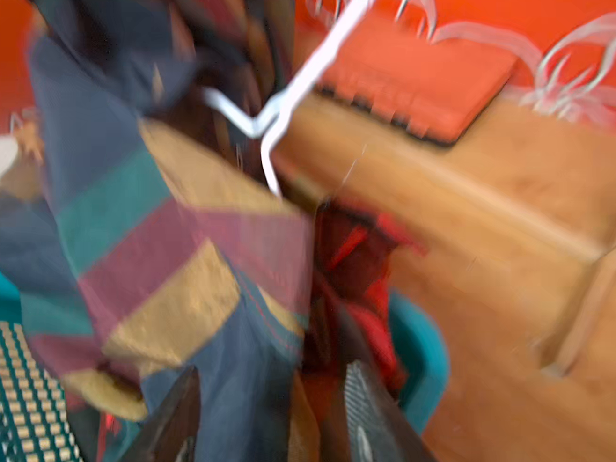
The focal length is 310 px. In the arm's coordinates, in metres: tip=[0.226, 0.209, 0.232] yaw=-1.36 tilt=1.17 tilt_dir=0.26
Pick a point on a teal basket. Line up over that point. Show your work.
Teal basket: at (12, 438)
Spot straight below the gripper: (305, 448)
Offset right in the picture ≈ -0.199 m
Offset up in the picture ≈ -0.001 m
Picture right, in the arm's axes = (cos(yaw), sin(yaw)) = (cos(-1.36), sin(-1.36)) = (0.209, -0.978)
Picture up, in the arm's axes = (-sin(yaw), cos(yaw)) = (0.978, 0.209)
Move = offset right × picture right + offset up × picture up = -0.199 × (0.209, -0.978) + (-0.001) × (0.978, 0.209) = (-0.043, 0.194) m
Target = tip + move = (0.226, 0.209) + (-0.043, 0.194) = (0.183, 0.403) m
Distance to move = √((-0.043)² + 0.194²) = 0.199 m
Lined up already (within 0.02 m)? 0.199 ≥ 0.02, so no
